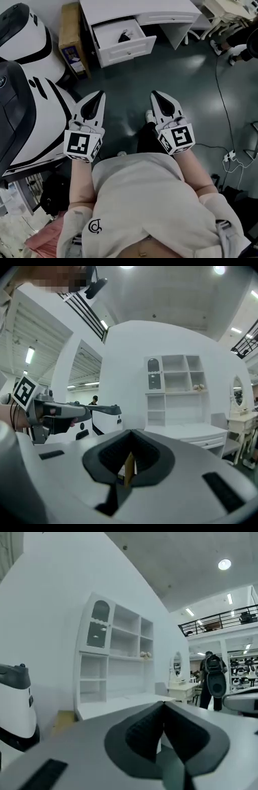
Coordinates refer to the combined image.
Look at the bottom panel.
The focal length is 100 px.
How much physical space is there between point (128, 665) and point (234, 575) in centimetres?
572.0

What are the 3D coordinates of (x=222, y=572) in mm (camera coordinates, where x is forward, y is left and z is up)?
(2244, -3710, 3924)

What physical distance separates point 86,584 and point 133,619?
824 mm

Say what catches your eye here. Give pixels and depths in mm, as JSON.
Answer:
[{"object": "desk", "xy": [113, 704], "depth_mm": 1067}]

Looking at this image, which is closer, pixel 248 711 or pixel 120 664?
pixel 248 711

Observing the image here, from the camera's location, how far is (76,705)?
0.92 m

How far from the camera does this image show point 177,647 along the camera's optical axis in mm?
2299

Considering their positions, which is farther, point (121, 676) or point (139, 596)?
point (139, 596)

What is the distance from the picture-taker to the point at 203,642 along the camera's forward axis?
3625 mm

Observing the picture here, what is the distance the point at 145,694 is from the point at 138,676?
290mm

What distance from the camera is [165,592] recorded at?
4.59 meters

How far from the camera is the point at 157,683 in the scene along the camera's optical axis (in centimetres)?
175.7

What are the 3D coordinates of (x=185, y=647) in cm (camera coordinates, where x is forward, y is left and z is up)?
(257.3, -158.7, 38.6)

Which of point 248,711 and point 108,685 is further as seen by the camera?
point 108,685

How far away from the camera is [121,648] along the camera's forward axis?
1458mm

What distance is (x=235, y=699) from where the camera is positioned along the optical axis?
118 millimetres

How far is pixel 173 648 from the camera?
217.5 cm

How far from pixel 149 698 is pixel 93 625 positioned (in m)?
1.03
